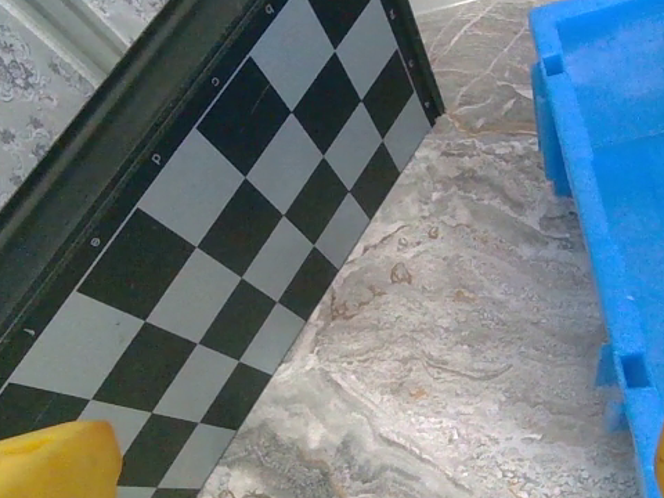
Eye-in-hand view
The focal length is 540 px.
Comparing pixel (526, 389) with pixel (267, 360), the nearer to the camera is pixel (526, 389).
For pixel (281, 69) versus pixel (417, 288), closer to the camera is pixel (281, 69).
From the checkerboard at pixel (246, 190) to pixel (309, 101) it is 5.5 centimeters.
